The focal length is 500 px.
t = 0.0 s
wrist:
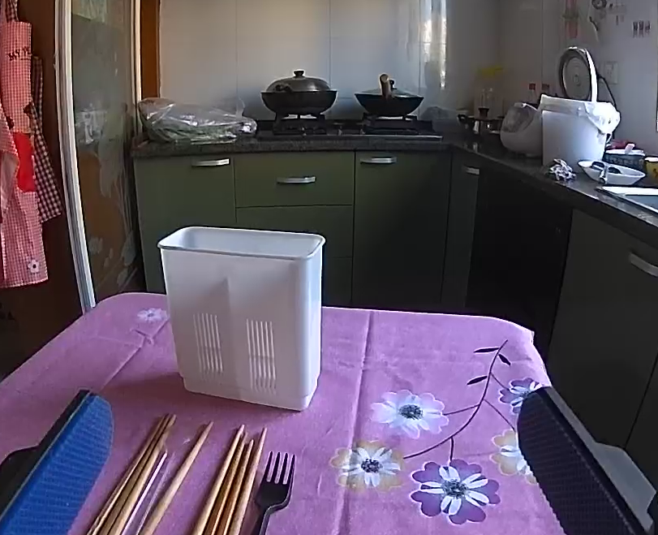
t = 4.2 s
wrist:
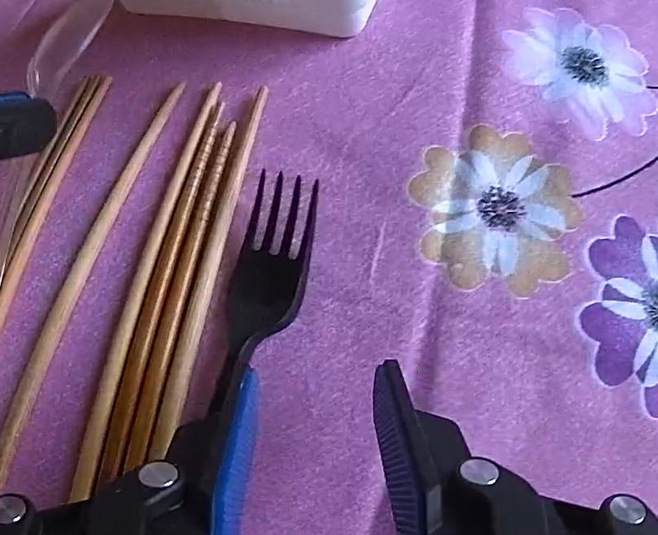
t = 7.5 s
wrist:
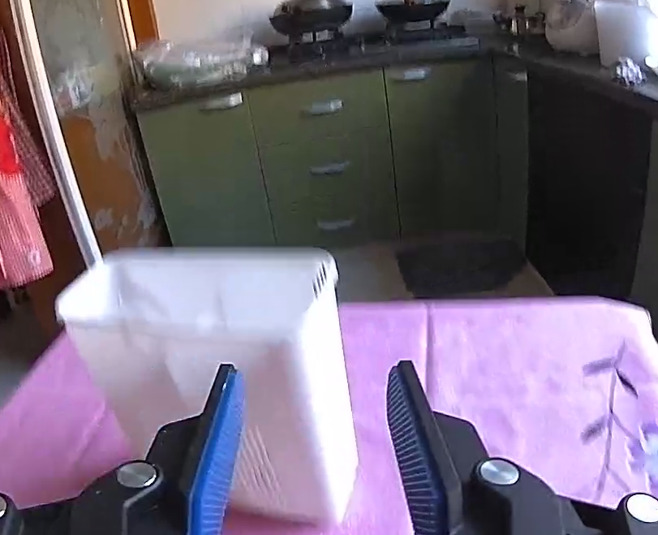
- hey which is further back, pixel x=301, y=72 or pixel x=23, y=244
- pixel x=301, y=72
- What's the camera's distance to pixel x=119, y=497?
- 0.07m
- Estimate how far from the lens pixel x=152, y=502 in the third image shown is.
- 0.07m
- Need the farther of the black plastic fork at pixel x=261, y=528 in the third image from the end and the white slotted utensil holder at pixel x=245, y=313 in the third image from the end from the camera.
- the white slotted utensil holder
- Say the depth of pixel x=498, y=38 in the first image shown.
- 2.31m
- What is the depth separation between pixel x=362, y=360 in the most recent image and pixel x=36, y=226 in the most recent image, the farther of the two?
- 0.72m
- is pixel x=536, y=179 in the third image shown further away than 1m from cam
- yes
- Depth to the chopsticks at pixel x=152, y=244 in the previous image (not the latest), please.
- 0.17m
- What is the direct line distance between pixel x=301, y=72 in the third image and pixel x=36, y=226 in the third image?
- 0.97m
